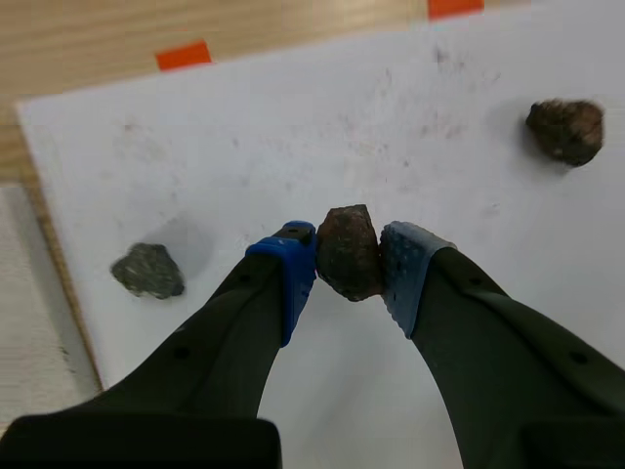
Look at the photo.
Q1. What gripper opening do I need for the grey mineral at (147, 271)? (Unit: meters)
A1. roughly 0.024 m

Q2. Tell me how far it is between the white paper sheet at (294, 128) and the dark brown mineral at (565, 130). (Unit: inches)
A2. roughly 3.8 in

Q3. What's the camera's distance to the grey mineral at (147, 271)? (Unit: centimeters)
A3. roughly 14.2 cm

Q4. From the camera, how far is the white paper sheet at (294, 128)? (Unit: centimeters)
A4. roughly 14.9 cm

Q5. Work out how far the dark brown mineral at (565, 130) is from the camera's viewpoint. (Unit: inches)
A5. roughly 5.1 in

